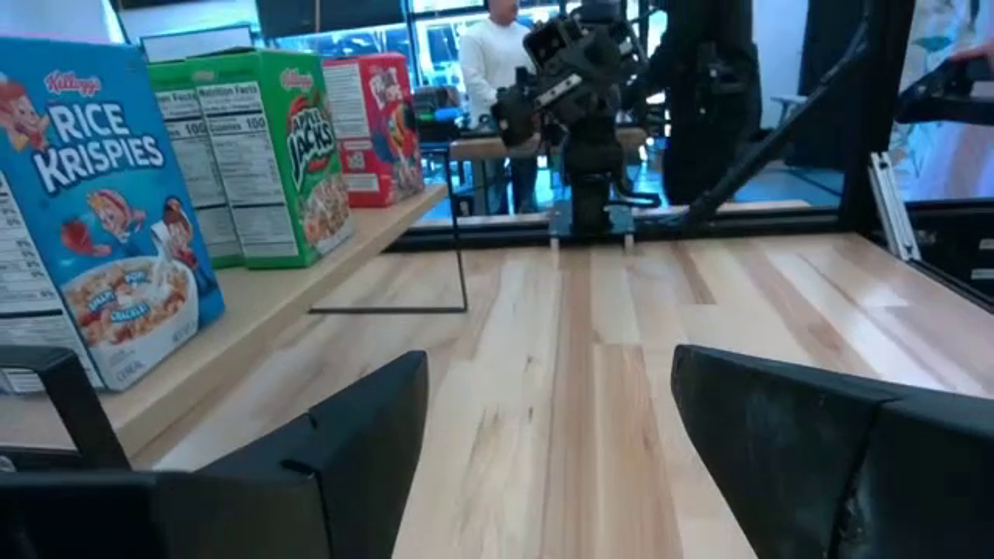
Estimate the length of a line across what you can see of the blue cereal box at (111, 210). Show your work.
True size ≈ 13.1 cm
Edge pixels: (111, 45), (111, 388)
Size in pixels = 388 - 45 = 343 px
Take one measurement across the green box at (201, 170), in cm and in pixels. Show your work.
True size ≈ 11.9 cm
Edge pixels: (165, 62), (233, 265)
Size in pixels = sqrt((233 - 165)^2 + (265 - 62)^2) = 214 px
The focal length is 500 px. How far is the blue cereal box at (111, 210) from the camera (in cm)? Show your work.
Depth = focal length * true size / size in pixels = 500 * 13.1 / 343 = 19.1 cm
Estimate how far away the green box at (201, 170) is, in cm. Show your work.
Depth = focal length * true size / size in pixels = 500 * 11.9 / 214 = 27.8 cm
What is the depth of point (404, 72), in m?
0.448
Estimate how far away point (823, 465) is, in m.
0.063
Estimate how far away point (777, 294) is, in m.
0.545
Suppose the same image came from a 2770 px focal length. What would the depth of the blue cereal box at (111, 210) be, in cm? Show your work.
Depth = focal length * true size / size in pixels = 2770 * 13.1 / 343 = 105.8 cm
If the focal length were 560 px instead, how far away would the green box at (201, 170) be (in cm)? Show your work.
Depth = focal length * true size / size in pixels = 560 * 11.9 / 214 = 31.1 cm
